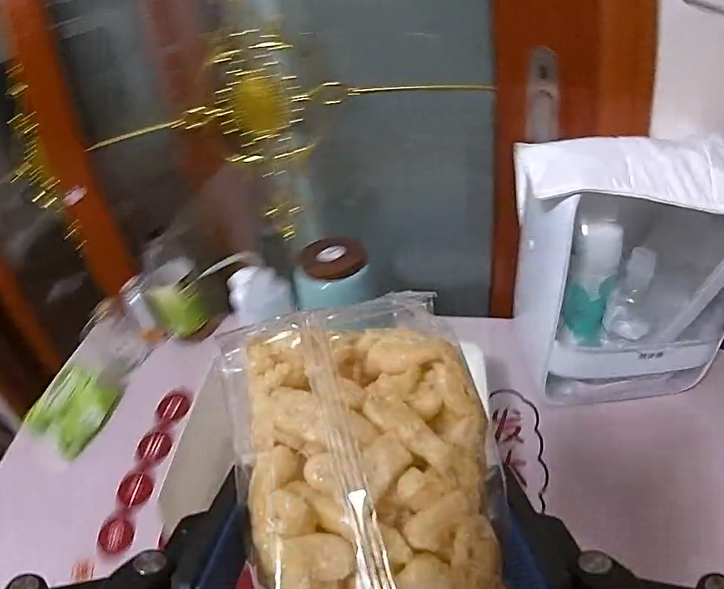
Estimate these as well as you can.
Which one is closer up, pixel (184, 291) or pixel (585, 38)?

pixel (585, 38)

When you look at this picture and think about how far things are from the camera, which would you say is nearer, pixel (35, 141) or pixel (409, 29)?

pixel (409, 29)

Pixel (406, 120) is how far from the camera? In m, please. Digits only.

0.530

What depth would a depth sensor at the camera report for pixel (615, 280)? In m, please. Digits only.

0.414

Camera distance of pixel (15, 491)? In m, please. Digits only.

0.471

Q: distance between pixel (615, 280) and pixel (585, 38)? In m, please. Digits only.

0.273

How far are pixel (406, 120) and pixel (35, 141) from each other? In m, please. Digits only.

0.641

